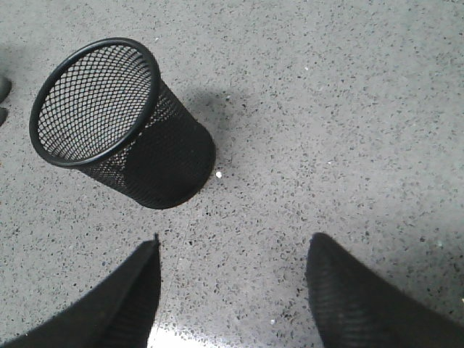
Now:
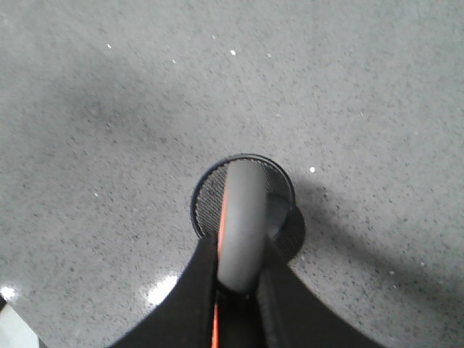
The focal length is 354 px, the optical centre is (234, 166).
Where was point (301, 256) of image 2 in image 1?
[216, 173]
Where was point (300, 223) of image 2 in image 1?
[203, 134]
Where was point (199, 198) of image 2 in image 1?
[43, 121]
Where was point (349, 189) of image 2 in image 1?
[252, 82]
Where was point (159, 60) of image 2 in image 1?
[16, 36]
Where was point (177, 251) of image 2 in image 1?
[69, 227]
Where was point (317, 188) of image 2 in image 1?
[217, 95]
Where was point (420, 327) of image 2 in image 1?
[373, 195]
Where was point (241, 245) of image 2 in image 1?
moved
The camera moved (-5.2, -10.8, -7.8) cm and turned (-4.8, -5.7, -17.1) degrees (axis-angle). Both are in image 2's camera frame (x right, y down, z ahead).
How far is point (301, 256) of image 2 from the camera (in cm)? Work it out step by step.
Match in image 1: (216, 173)
Lens distortion: small
Corrected for the turn = (216, 173) rotated by (4.8, 5.7, 17.1) degrees = (254, 143)
Shift in y = 143 - 256 = -113 px
Pixels from centre = 143 - 166 = -23 px
Depth = (focal length × move down - pixels from centre × move ahead) / shift = (354 × (-10.8) - (-23) × (-7.8)) / (-113) = (-3823.2 - 179.4) / (-113) = -4002.6 / (-113) = 35.4 cm
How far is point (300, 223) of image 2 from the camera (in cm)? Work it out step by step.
Match in image 1: (203, 134)
Lens distortion: small
Corrected for the turn = (203, 134) rotated by (4.8, 5.7, 17.1) degrees = (253, 102)
Shift in y = 102 - 223 = -121 px
Pixels from centre = 102 - 166 = -64 px
Depth = (focal length × move down - pixels from centre × move ahead) / shift = (354 × (-10.8) - (-64) × (-7.8)) / (-121) = (-3823.2 - 499.2) / (-121) = -4322.4 / (-121) = 35.7 cm
